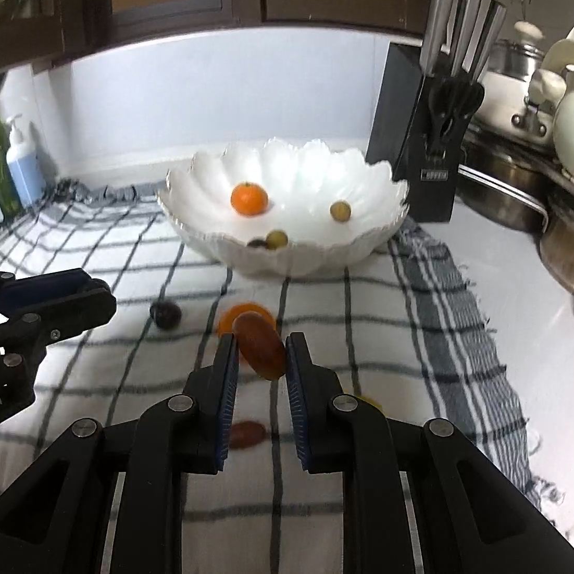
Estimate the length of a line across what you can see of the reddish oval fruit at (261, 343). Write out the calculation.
Physical size ≈ 1.6 cm
Opposite edges: (245, 359), (276, 331)
Size in pixels = √((276 − 245)² + (359 − 331)²) = 42 px
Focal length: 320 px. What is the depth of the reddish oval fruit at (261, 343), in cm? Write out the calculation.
Distance = focal length × physical size ÷ size in pixels = 320 × 1.6 ÷ 42 = 12.2 cm
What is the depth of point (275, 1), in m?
0.421
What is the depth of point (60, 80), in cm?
41.4
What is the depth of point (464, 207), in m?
0.434
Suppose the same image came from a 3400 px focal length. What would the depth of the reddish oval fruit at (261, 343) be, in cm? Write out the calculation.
Distance = focal length × physical size ÷ size in pixels = 3400 × 1.6 ÷ 42 = 129.5 cm
